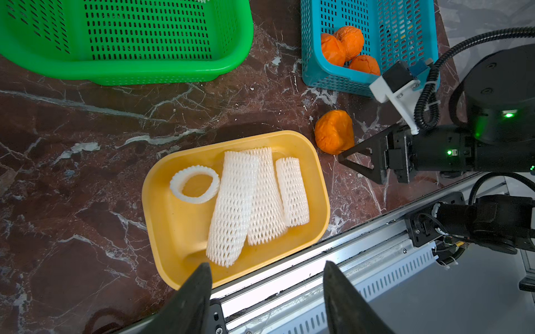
[request] You're looking through the wrist camera. How would you move to aim straight at the green basket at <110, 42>? [mm]
[reply] Needs 230 mm left and 116 mm up to point at the green basket.
[request] how far forward along the gripper's pointing direction is the green basket relative to the finger tips
[mm]
[reply] Approx. 262 mm.
[request] Estimate how much forward motion is left before the fingertips draw level with the orange at <333, 130>. [mm]
[reply] Approx. 256 mm.
[request] So is the orange at <333, 130> left of the fingers, or right of them?
[reply] I'd say right.
